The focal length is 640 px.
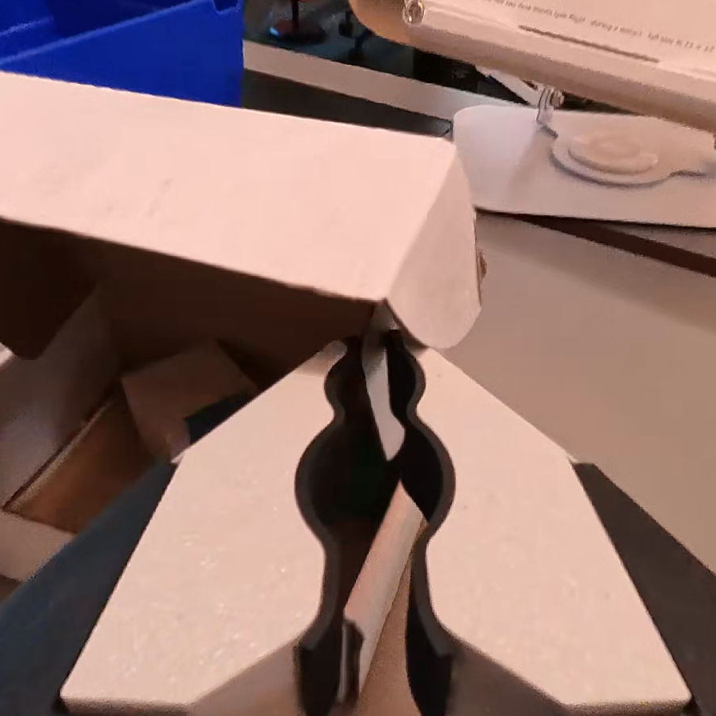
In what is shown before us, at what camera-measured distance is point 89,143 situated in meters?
0.141

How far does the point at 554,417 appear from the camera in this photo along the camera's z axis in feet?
0.930

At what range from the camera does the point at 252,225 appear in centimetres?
12.3

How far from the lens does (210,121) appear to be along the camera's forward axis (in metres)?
0.144

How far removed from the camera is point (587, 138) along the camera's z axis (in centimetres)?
47.6

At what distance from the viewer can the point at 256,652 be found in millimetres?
66

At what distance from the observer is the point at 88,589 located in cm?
7.4
